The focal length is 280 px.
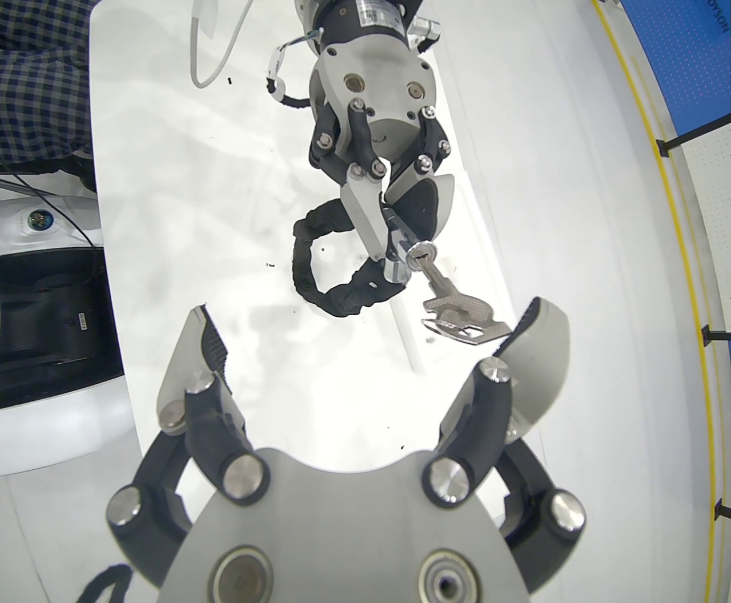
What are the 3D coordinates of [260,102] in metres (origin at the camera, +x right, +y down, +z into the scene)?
(-0.155, -0.300, 0.424)

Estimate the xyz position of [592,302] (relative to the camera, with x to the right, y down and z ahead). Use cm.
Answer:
(130.1, 7.1, 143.4)

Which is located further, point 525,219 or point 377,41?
point 525,219

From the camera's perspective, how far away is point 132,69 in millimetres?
371

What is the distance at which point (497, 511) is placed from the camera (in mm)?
487

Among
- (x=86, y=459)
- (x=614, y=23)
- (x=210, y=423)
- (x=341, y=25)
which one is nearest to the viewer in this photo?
(x=210, y=423)

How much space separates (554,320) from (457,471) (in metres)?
0.06

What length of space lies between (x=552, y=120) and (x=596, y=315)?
114.2 centimetres

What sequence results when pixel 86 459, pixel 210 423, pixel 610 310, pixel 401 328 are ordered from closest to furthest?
pixel 210 423
pixel 401 328
pixel 86 459
pixel 610 310

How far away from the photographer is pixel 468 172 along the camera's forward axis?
4.142 ft

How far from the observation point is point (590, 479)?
51.41 inches

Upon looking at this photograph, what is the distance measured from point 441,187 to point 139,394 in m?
0.43

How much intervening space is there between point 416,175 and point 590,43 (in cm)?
283.9

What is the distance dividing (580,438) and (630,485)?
0.59 meters

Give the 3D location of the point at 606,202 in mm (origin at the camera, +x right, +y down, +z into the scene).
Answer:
(1524, -534, 1561)

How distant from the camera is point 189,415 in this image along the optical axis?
0.243 ft

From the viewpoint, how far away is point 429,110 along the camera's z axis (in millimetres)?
161

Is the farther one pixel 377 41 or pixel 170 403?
pixel 377 41

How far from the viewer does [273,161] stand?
1.389 ft

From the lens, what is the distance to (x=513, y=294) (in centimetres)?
127.2

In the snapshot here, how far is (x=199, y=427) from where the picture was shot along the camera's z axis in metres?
0.07

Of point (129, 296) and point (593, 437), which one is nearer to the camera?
point (129, 296)

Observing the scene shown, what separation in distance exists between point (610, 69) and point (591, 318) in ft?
6.19
